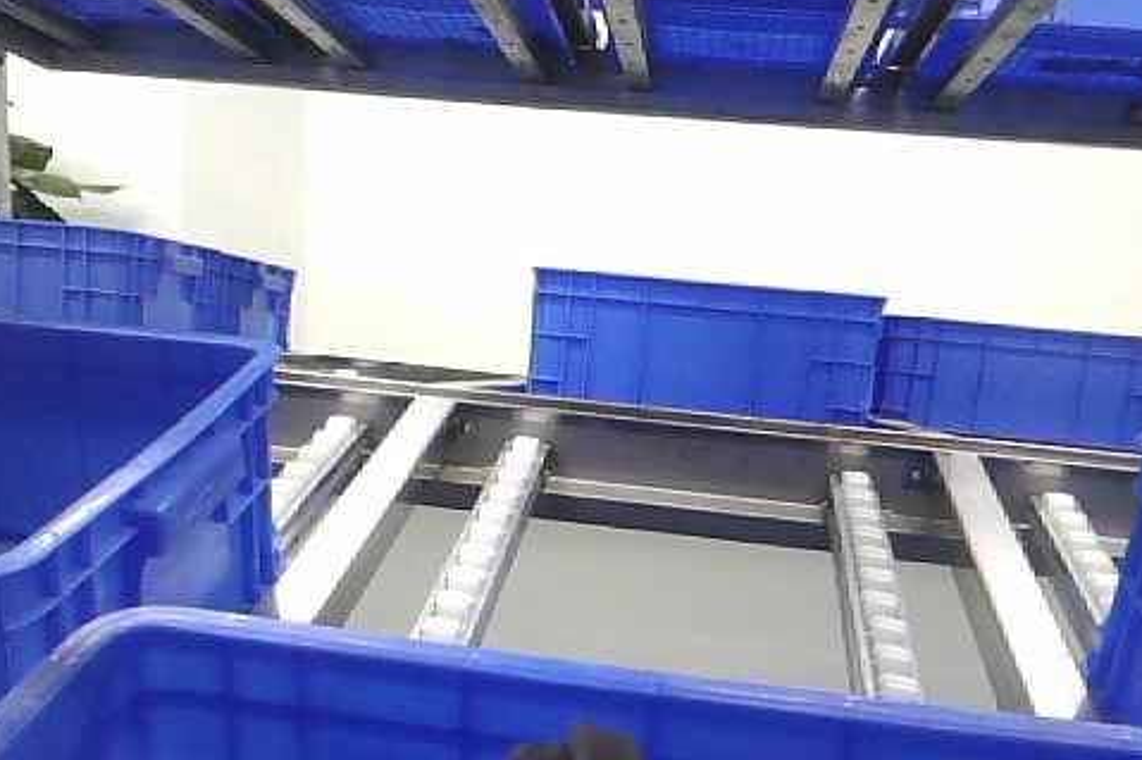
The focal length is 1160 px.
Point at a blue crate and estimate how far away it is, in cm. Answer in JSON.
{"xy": [773, 353], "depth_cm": 130.7}
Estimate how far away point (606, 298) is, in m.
1.312
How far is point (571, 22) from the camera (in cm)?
156.2
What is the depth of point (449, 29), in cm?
163.1
